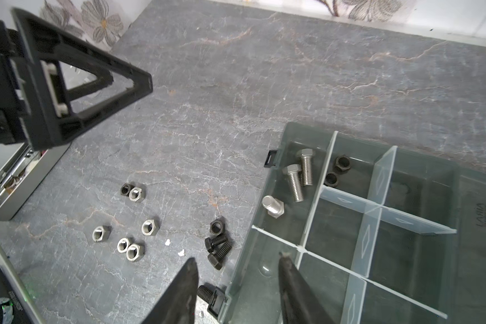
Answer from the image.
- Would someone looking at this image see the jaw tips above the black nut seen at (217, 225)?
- No.
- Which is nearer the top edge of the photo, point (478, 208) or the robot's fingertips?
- Point (478, 208) is closer to the top edge than the robot's fingertips.
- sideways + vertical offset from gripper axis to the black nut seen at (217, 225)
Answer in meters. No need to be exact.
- The alignment correction needed for the black nut seen at (217, 225) in the tool frame is 0.03 metres left and 0.13 metres down.
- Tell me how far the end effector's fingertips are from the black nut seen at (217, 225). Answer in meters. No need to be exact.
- The Euclidean distance from the gripper fingertips to the black nut seen at (217, 225) is 0.21 metres.
